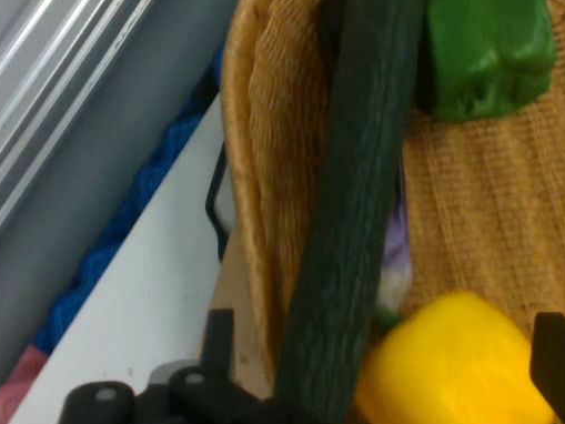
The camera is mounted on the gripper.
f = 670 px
Comparing the cucumber near (357, 199) with pixel (104, 350), the nearer to the camera is the cucumber near (357, 199).
From the lens, the yellow pepper near (456, 371) is about 29cm away.
The straight-line distance between the cucumber near (357, 199) and pixel (104, 350) is 21cm.
Checking pixel (500, 224) against pixel (385, 210), the one with less depth is pixel (385, 210).
From the lens, pixel (173, 54) is about 69cm away.
From the viewpoint of this photo, pixel (215, 117) is 43cm away.
